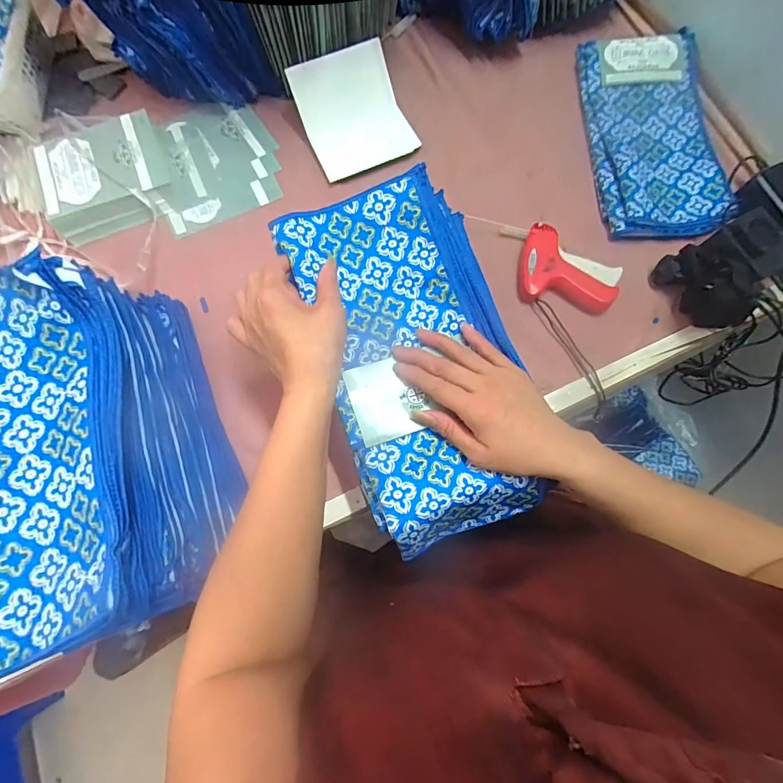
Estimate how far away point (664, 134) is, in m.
0.535
